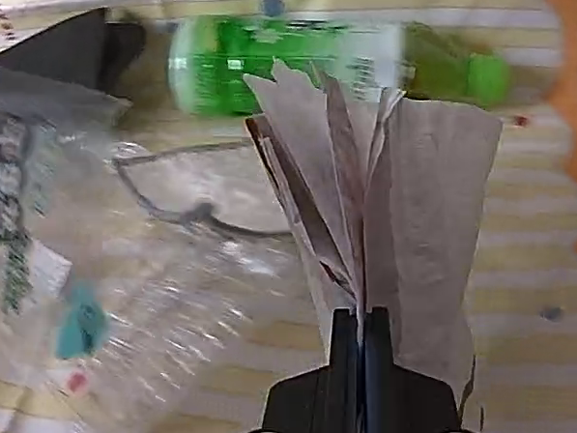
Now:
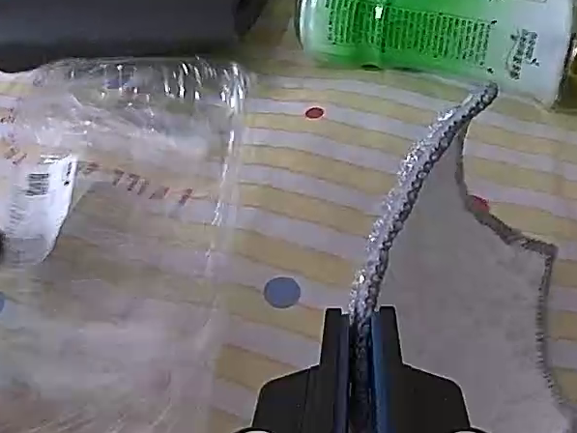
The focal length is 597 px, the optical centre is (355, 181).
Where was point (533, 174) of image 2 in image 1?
hidden
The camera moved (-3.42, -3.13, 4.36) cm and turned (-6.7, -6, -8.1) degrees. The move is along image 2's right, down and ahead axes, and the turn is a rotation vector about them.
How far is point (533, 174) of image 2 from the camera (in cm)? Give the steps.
In image 1: hidden, so can't triangulate
Estimated depth ≈ 29.2 cm
